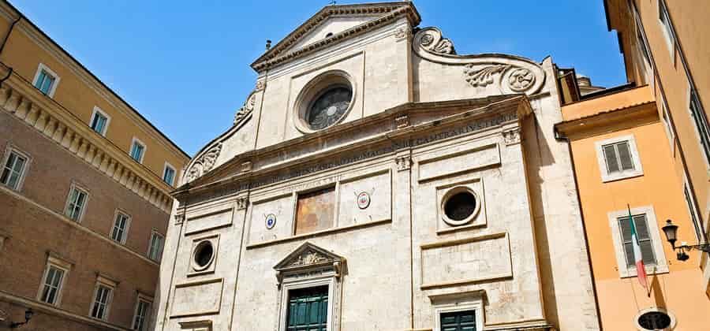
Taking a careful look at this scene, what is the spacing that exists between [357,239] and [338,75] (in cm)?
666

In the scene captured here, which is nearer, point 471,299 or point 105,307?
point 471,299

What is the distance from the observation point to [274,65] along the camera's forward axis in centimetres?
2067

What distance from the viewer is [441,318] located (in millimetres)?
12383

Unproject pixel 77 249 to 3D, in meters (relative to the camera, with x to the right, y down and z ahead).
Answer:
(-10.02, 3.04, 19.05)

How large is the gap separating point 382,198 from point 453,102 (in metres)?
3.37

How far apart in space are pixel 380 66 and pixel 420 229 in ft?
20.6

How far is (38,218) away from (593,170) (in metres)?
17.2

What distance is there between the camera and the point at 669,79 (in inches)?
360

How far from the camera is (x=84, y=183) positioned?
787 inches

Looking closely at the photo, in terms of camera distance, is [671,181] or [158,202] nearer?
[671,181]

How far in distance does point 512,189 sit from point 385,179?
3.74m

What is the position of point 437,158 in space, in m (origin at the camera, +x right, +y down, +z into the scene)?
(2.26, -0.21, 14.45)

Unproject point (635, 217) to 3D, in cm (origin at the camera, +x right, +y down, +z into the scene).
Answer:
(602, 111, 1130)

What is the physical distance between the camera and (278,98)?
64.5 feet

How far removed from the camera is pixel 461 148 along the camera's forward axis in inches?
560

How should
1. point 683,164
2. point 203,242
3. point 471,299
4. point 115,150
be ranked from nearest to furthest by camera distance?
point 683,164 < point 471,299 < point 203,242 < point 115,150

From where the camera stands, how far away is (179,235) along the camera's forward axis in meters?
18.8

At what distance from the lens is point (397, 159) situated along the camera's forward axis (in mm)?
15102

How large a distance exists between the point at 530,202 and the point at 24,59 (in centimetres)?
1733

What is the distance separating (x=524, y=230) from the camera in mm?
12297

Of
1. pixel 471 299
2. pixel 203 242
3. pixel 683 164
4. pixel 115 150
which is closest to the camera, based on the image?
pixel 683 164

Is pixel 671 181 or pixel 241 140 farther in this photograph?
pixel 241 140
